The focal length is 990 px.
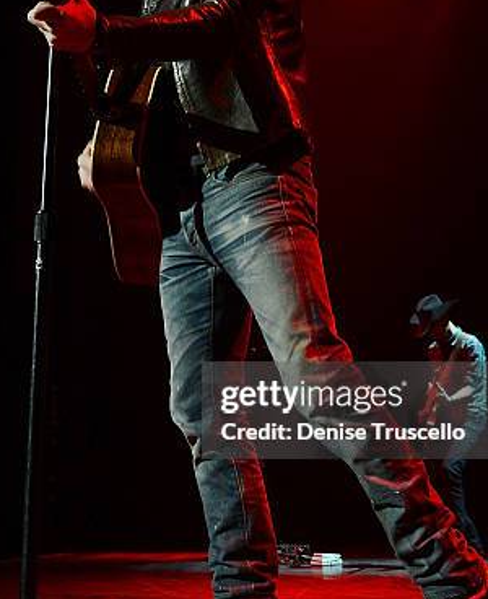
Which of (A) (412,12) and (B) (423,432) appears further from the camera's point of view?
(A) (412,12)

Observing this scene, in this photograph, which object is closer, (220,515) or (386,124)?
(220,515)

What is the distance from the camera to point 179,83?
2052mm

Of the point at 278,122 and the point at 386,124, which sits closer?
the point at 278,122

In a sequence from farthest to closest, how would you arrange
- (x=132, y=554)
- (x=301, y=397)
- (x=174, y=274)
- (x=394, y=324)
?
1. (x=394, y=324)
2. (x=132, y=554)
3. (x=174, y=274)
4. (x=301, y=397)

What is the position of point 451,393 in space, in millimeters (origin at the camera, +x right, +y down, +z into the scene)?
(1394, 626, 6794)

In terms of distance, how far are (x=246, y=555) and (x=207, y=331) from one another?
47 centimetres

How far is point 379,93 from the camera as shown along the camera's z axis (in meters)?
10.6

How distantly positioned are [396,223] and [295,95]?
8740 millimetres

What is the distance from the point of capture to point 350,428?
71.4 inches

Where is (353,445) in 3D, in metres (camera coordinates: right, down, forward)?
(0.20, 0.26, 1.81)

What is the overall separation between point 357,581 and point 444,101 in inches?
277

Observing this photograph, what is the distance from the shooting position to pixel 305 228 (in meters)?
1.95

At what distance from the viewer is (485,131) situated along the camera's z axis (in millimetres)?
10787

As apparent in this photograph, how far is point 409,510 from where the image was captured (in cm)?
179

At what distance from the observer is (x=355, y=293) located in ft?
34.1

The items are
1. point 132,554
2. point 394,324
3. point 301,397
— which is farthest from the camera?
point 394,324

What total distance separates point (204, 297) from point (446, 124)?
30.0 ft

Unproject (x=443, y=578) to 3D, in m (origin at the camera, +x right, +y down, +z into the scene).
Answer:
(0.35, 0.49, 1.78)

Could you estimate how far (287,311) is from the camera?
73.6 inches

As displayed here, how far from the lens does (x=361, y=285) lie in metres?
10.5

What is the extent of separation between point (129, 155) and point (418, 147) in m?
9.04

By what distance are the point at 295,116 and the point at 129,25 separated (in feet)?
1.34
